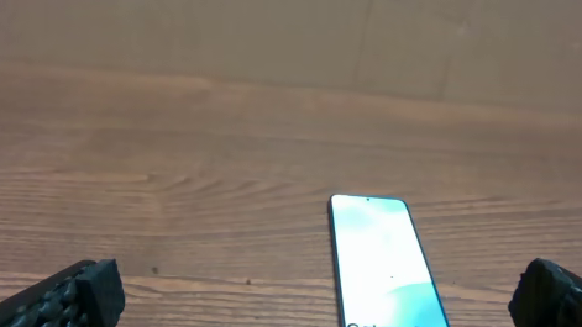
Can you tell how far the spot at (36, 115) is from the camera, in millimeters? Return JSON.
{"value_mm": 459}
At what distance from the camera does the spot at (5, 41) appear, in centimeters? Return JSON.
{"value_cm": 57.1}
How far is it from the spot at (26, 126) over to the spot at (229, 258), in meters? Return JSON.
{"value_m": 0.289}
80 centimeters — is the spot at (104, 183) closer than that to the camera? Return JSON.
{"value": true}
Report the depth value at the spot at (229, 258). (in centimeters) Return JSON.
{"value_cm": 31.7}
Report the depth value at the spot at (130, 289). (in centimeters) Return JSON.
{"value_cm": 28.5}
